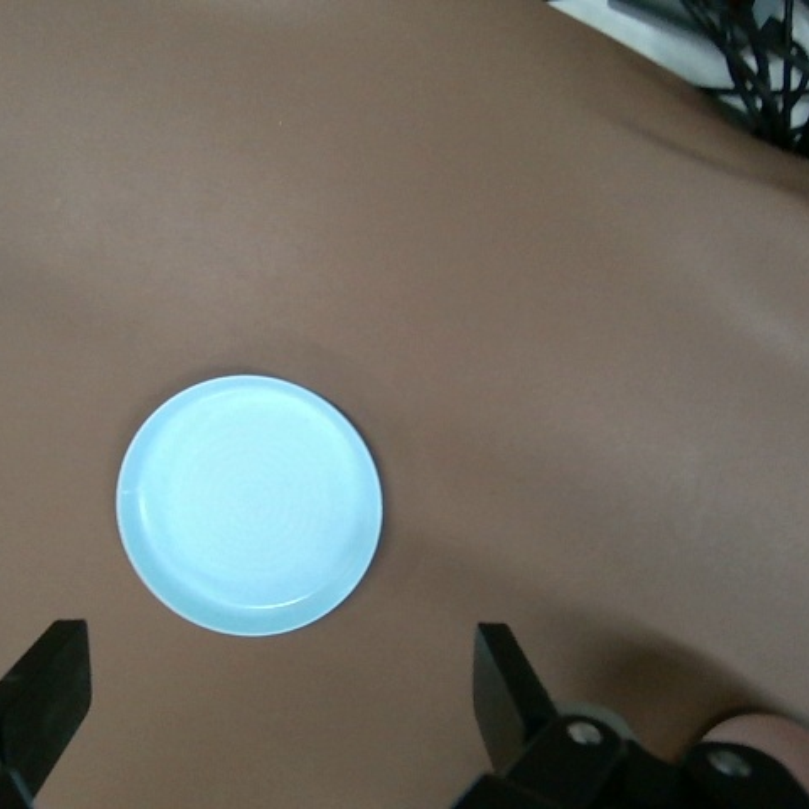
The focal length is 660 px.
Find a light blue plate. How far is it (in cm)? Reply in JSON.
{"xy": [251, 487], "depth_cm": 46.6}
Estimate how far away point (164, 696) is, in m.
0.495
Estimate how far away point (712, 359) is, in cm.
44.3
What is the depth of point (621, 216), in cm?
43.6
